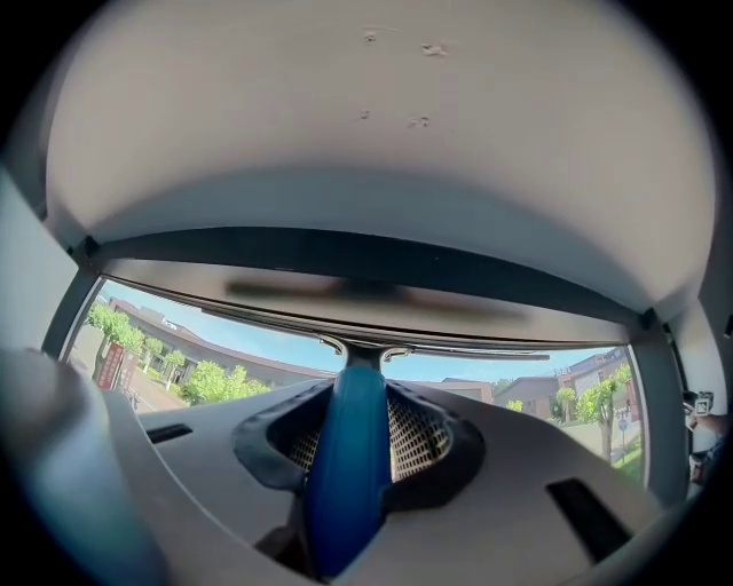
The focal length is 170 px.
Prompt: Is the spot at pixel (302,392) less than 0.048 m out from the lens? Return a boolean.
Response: false

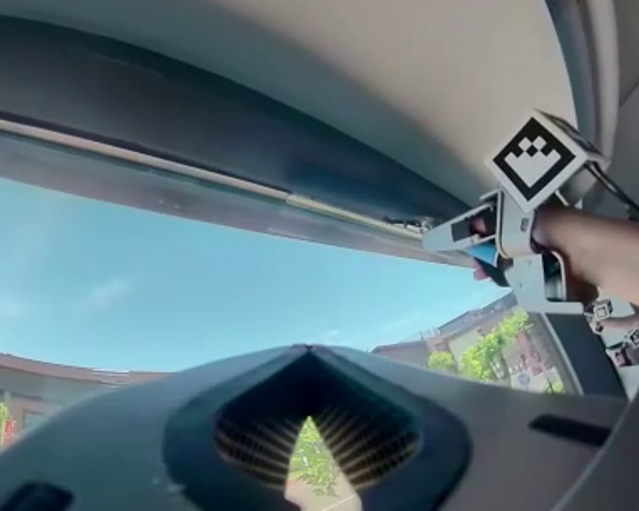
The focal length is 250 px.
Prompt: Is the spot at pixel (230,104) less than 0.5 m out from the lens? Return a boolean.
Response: true

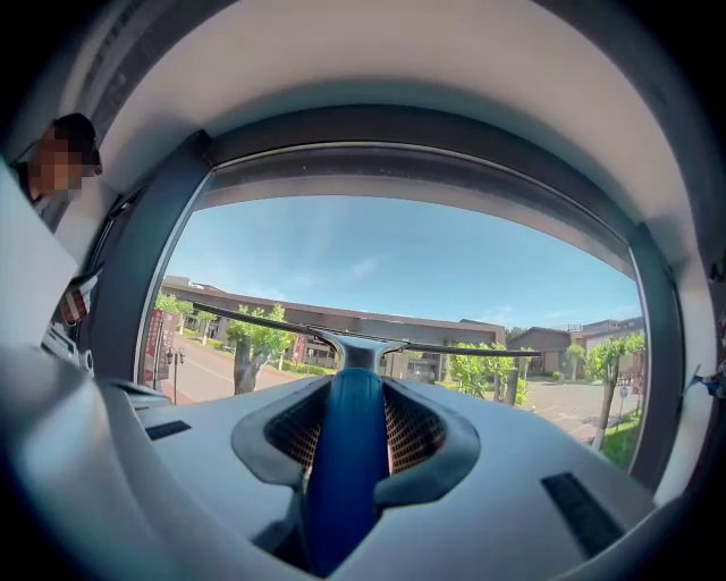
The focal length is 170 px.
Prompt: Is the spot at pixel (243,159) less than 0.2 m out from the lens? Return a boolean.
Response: false

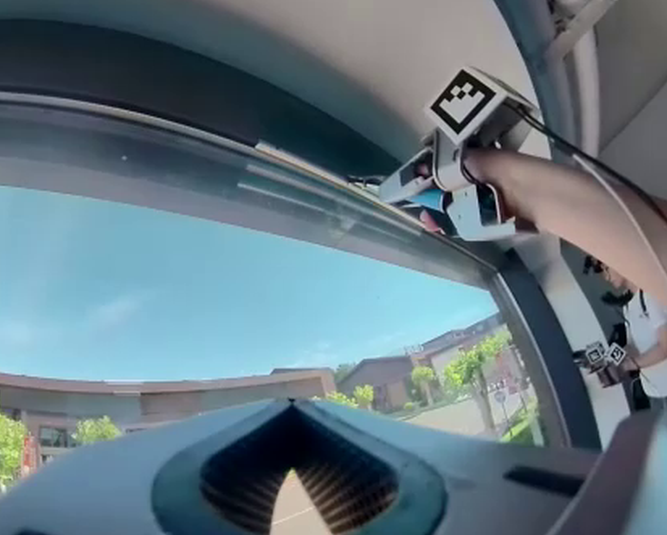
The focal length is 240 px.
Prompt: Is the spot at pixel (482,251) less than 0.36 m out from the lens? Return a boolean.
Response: false

